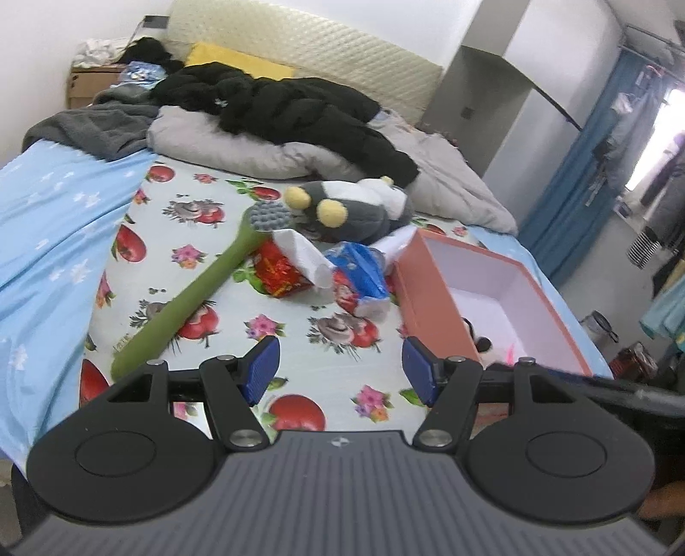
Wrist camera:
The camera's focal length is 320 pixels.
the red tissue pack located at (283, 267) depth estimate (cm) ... 48.6
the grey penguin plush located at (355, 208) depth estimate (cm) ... 59.6
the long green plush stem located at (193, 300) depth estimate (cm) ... 39.9
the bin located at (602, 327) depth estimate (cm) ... 168.0
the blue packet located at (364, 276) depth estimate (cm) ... 54.3
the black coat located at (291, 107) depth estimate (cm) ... 79.7
